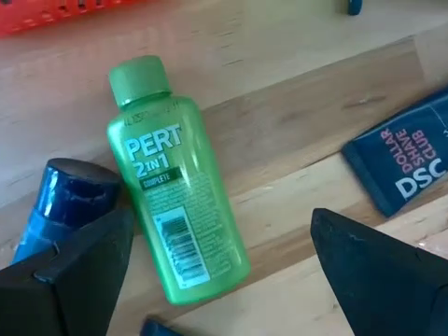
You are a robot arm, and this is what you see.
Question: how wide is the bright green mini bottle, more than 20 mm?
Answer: yes

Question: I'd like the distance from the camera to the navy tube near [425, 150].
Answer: 146 mm

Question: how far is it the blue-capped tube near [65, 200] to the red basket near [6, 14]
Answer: 67 mm

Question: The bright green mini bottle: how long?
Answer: 94 mm

